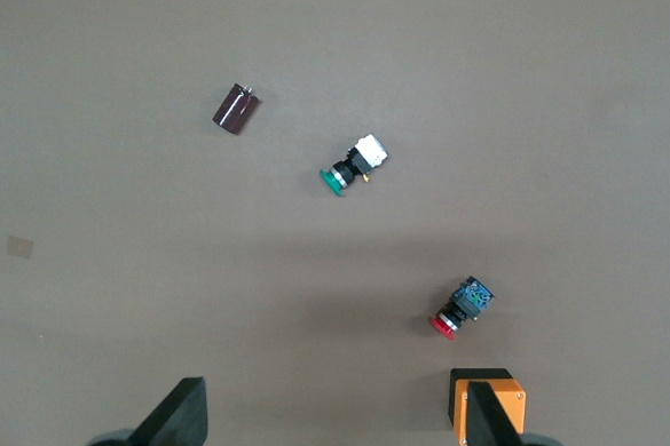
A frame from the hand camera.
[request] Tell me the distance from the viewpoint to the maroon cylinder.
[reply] Approximately 50.4 cm
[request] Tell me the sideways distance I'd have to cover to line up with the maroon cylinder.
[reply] 13.2 cm to the left
